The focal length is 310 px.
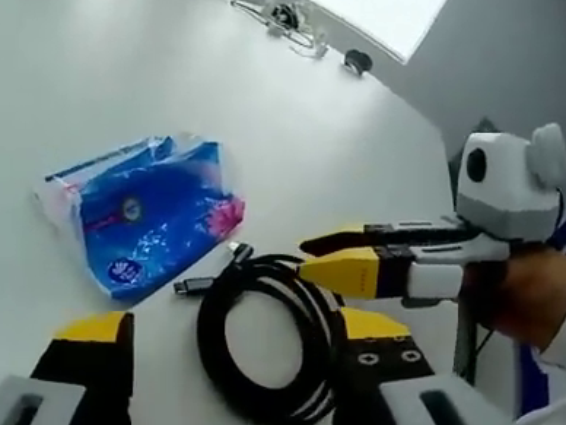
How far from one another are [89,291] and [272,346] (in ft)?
0.386

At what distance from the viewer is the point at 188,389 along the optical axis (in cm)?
14.3

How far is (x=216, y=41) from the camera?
54.9 cm

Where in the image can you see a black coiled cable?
[269,336]

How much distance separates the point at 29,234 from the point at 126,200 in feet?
0.223

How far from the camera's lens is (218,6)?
875 mm

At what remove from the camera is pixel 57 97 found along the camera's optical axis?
8.69 inches

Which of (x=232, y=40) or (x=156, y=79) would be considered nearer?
(x=156, y=79)

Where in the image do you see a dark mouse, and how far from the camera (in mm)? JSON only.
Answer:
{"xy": [356, 62], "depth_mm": 1186}

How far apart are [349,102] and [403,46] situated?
1418mm

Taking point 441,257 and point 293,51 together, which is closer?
point 441,257

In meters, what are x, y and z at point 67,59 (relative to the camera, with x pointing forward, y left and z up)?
(0.264, 0.250, 0.179)

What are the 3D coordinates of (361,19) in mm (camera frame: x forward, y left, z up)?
(1723, -575, 1251)

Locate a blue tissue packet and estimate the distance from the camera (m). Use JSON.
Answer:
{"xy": [149, 209], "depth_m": 0.190}

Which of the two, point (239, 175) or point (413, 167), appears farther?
point (413, 167)

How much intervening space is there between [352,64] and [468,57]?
3.236ft

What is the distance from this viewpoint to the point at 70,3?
0.372 metres

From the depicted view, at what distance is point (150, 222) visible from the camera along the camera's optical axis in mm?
188

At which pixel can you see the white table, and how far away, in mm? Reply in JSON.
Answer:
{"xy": [22, 79], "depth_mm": 205}

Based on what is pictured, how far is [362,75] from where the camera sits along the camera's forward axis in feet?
4.004

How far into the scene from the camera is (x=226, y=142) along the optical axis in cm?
31.6
